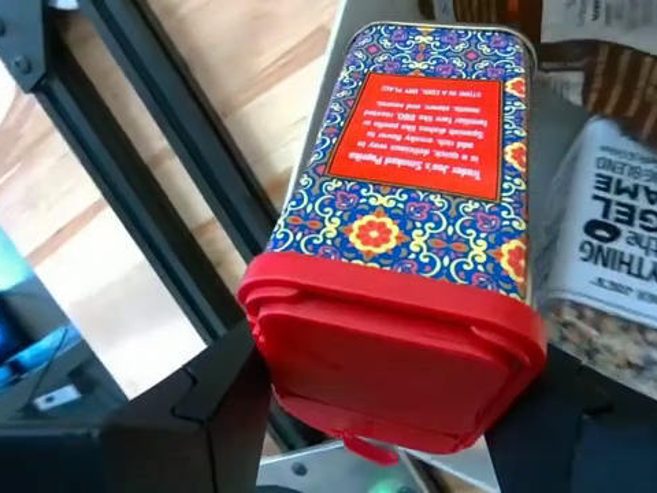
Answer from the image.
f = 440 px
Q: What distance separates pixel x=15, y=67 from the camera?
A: Roughly 21.5 centimetres.
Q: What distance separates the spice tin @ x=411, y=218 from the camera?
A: Roughly 7.3 centimetres.
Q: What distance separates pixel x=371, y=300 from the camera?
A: Roughly 6.4 centimetres.
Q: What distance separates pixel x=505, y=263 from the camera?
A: Roughly 6.7 centimetres.
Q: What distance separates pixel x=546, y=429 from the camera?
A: Roughly 6.8 centimetres.
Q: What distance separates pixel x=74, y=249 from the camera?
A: Roughly 28.6 centimetres.
